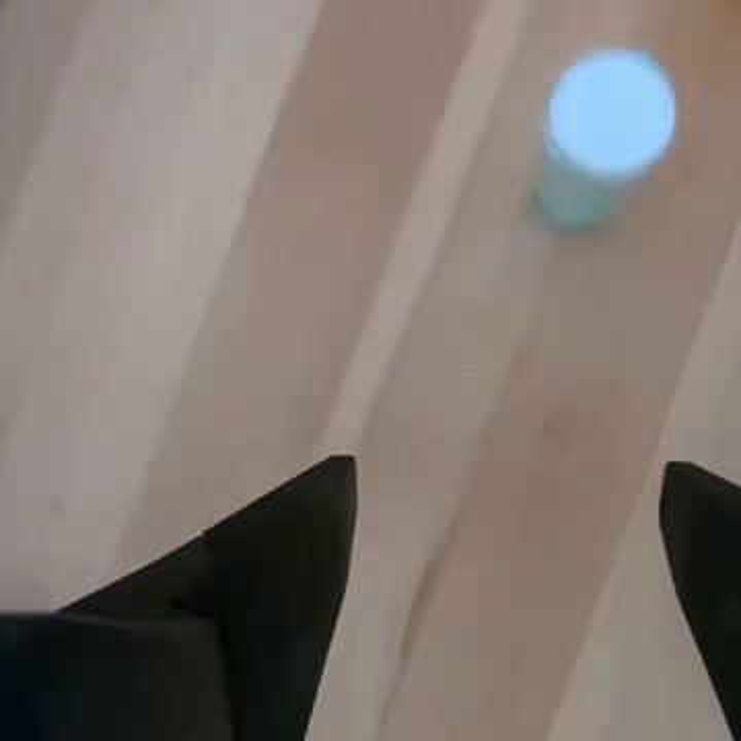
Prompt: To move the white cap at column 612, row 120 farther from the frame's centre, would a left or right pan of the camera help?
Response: Left.

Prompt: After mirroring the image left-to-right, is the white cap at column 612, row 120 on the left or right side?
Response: Left.

